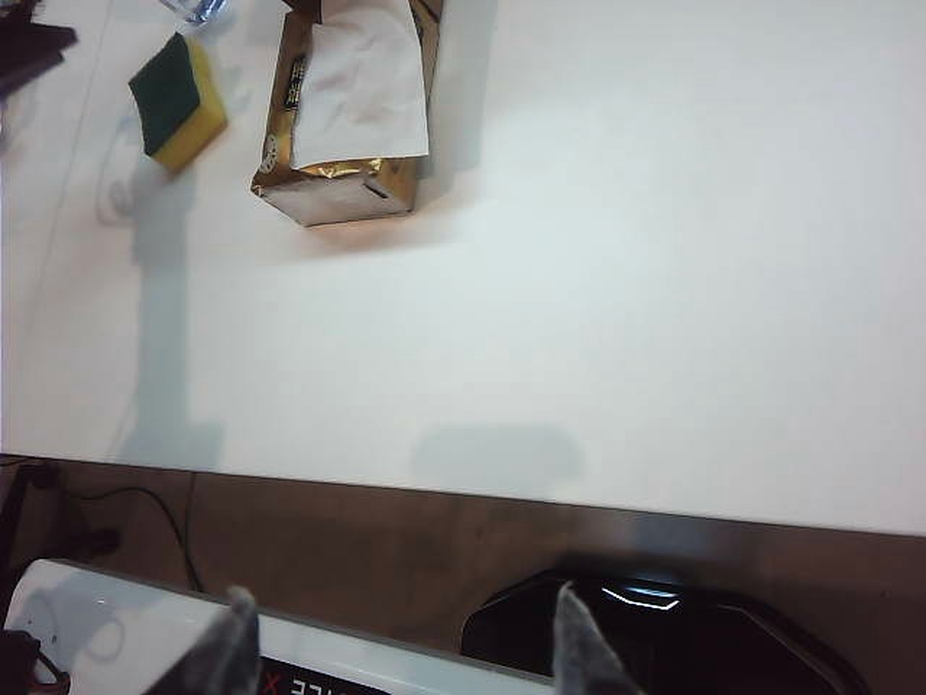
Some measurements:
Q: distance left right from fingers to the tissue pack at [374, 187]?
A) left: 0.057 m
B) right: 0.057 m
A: A
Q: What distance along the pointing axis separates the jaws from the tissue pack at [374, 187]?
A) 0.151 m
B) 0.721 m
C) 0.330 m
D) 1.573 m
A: C
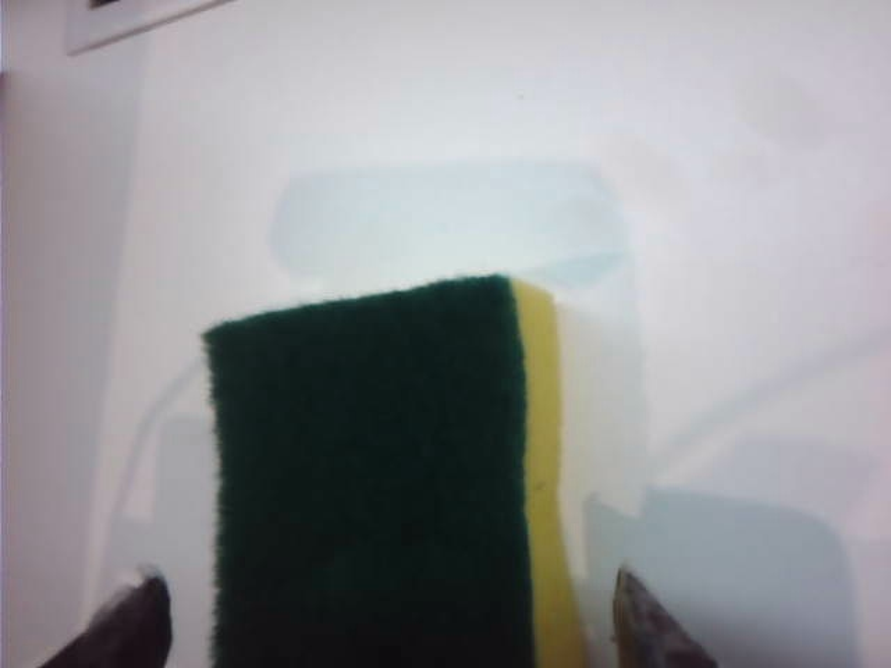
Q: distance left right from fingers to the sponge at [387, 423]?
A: Left: 0.004 m
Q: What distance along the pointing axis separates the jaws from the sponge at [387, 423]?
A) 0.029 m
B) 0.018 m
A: A
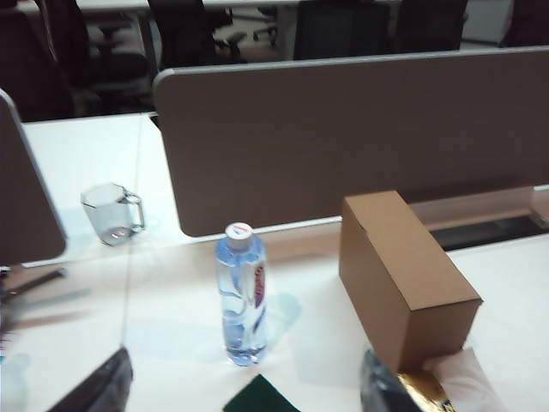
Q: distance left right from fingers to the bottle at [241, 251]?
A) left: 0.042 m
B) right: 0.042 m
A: A
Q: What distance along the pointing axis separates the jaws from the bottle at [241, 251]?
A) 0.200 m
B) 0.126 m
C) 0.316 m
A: C
